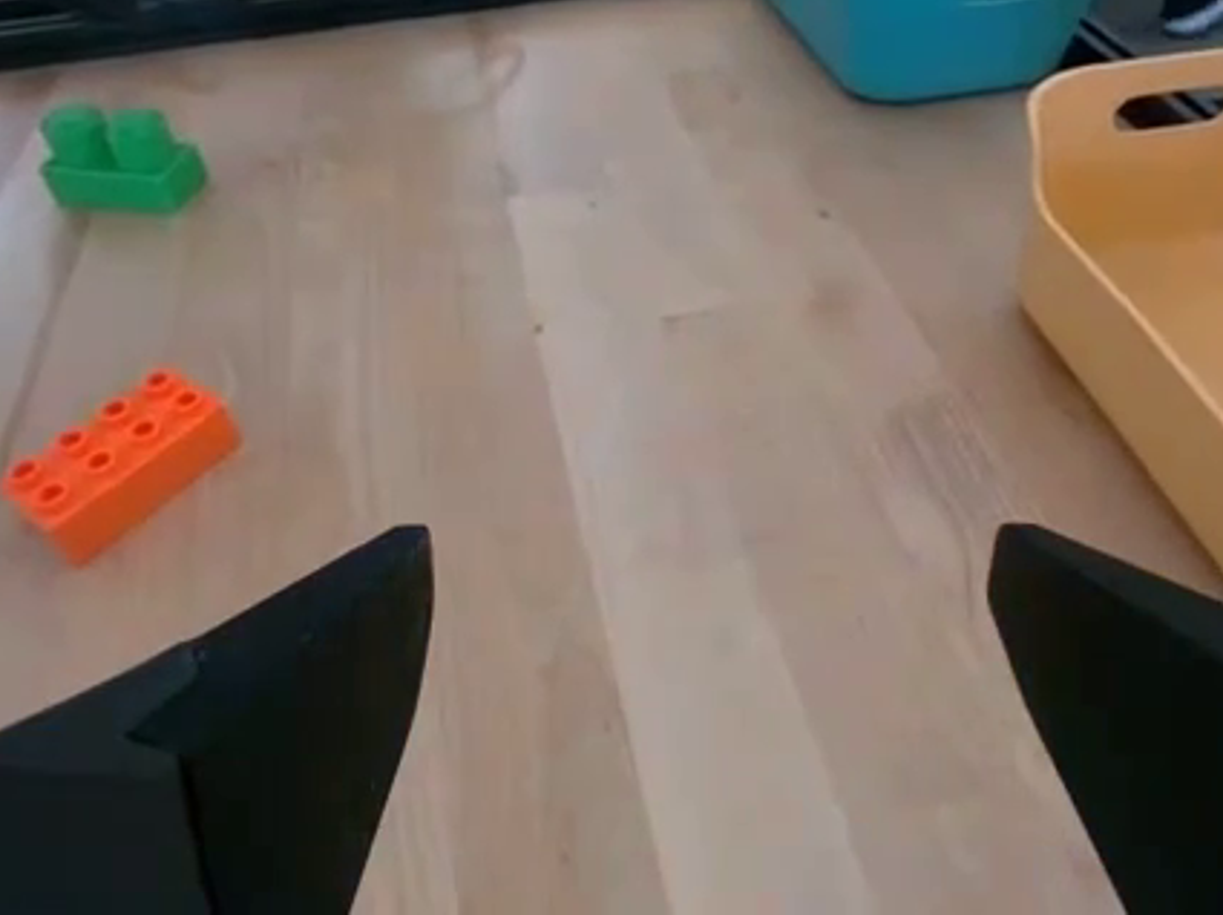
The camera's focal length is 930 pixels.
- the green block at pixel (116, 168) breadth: 42 mm.
